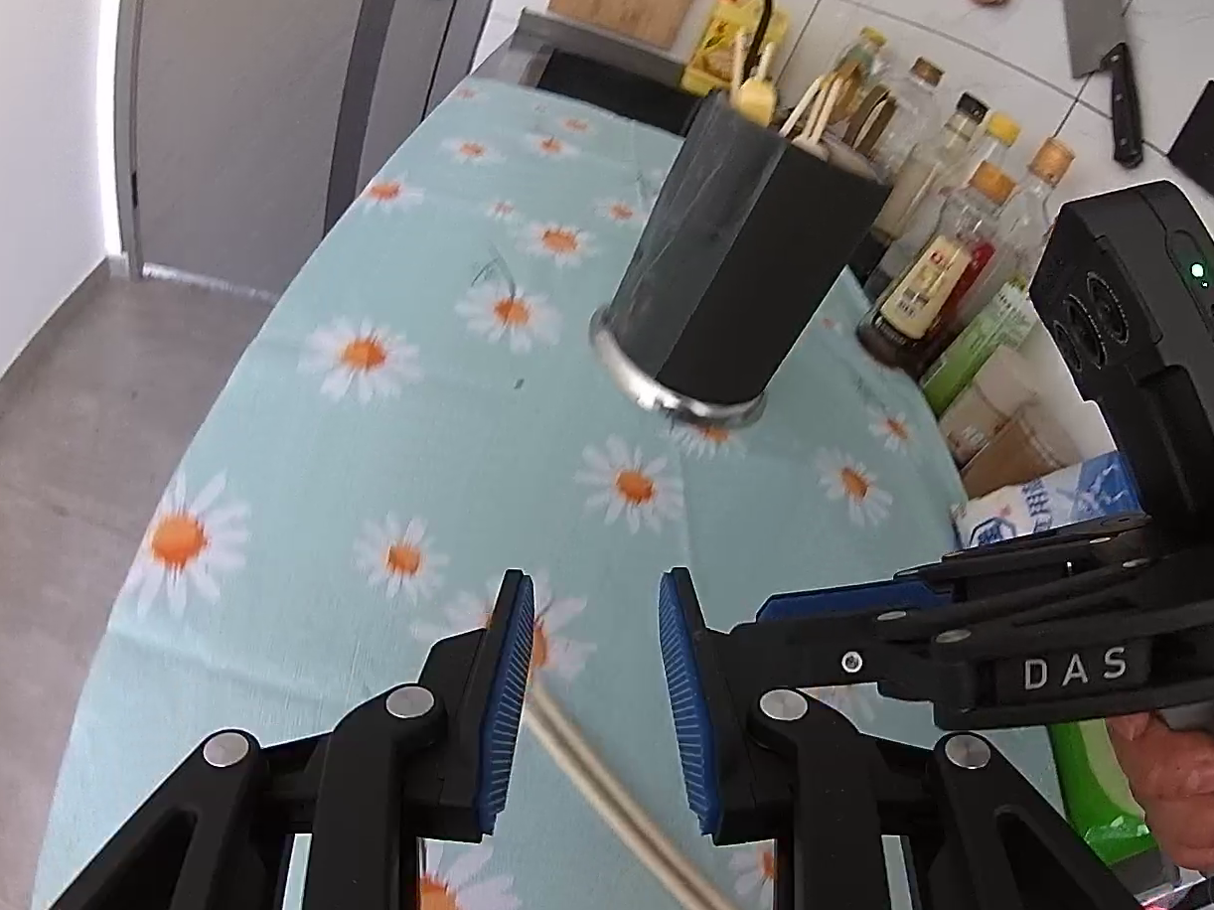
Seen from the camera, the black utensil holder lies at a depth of 28.7cm.
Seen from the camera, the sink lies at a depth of 101.2cm.
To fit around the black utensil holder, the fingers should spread 9.9cm.
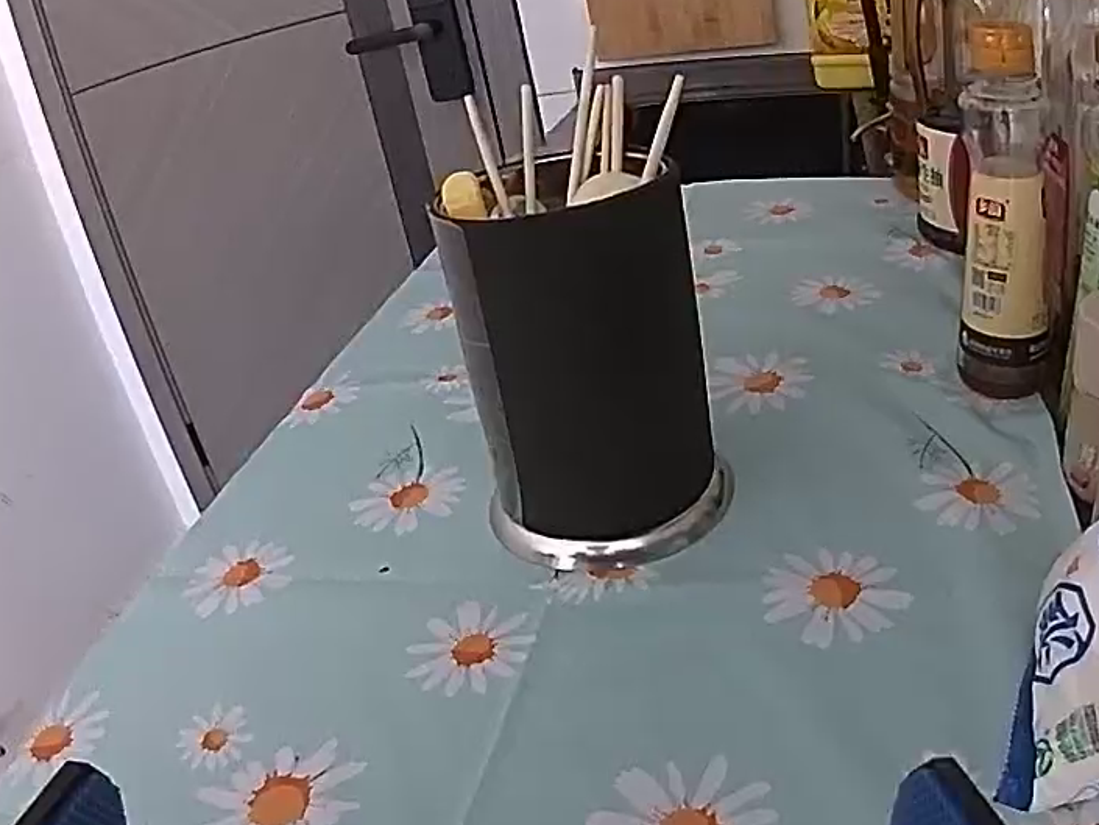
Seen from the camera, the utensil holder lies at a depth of 38.6cm.
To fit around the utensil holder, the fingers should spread 10.2cm.
